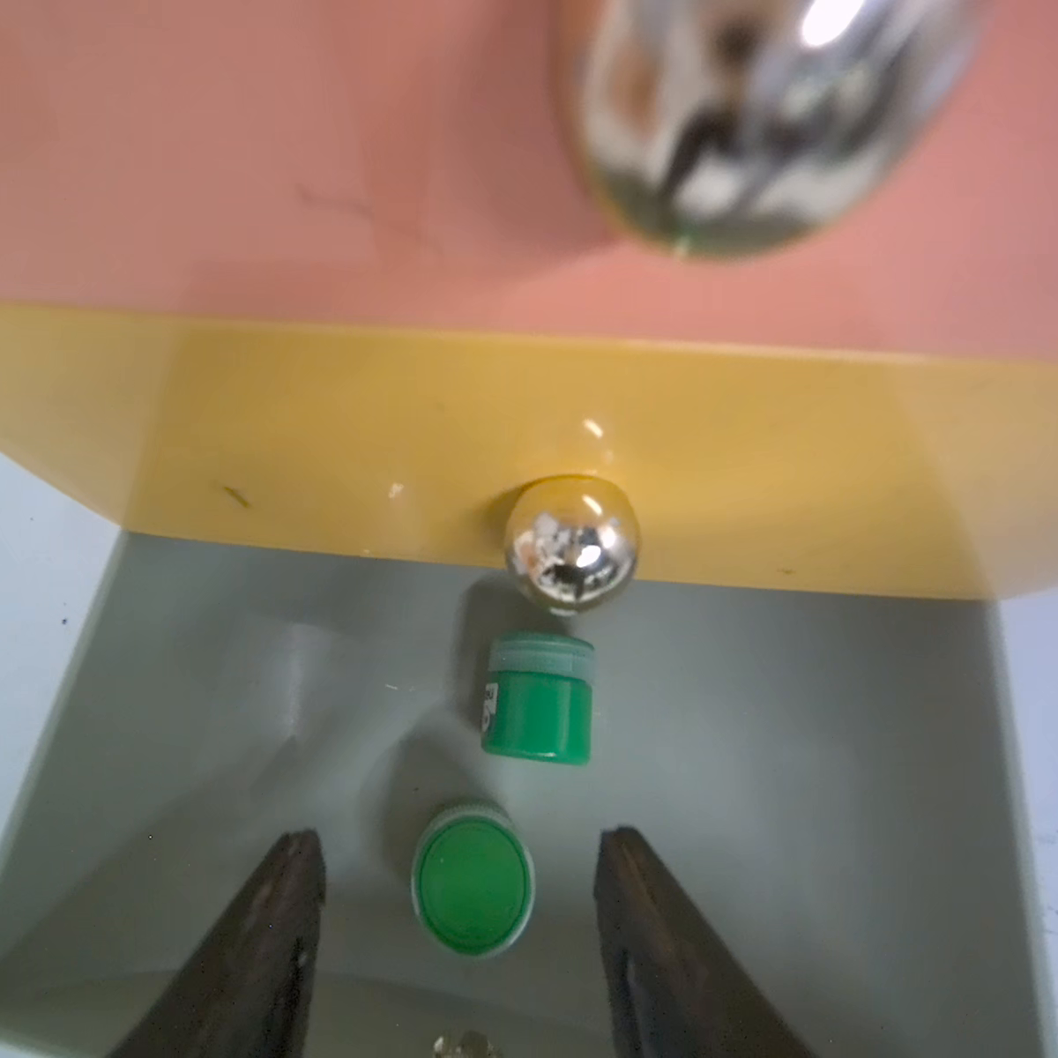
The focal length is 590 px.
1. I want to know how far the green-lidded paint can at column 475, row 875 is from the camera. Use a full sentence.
From the lens, the green-lidded paint can at column 475, row 875 is about 16.7cm away.
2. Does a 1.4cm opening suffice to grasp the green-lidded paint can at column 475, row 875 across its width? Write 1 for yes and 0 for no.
0
